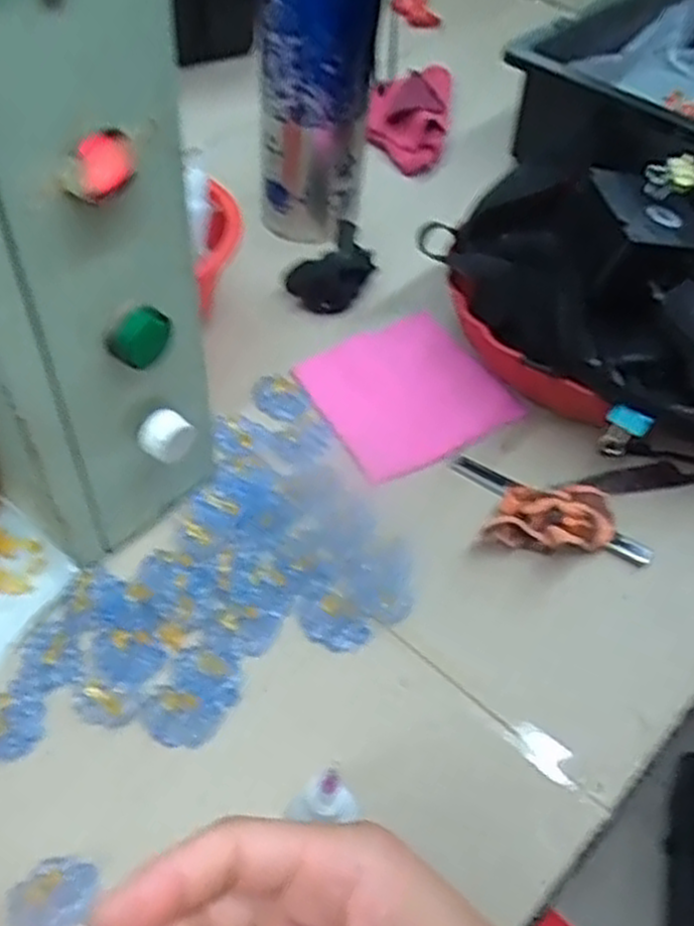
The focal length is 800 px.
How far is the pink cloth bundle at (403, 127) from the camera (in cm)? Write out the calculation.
Endpoints: (410, 70), (410, 177)
Actual span ≈ 9.8 cm
Apparent span = 177 - 70 = 107 px
Distance from the camera = focal length · actual span / apparent span = 800 · 9.8 / 107 = 73.3 cm
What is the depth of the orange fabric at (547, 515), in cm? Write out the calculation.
Endpoints: (479, 532), (616, 531)
Actual span ≈ 7.9 cm
Apparent span = √((616 - 479)² + (532 - 531)²) = 137 px
Distance from the camera = focal length · actual span / apparent span = 800 · 7.9 / 137 = 46.1 cm
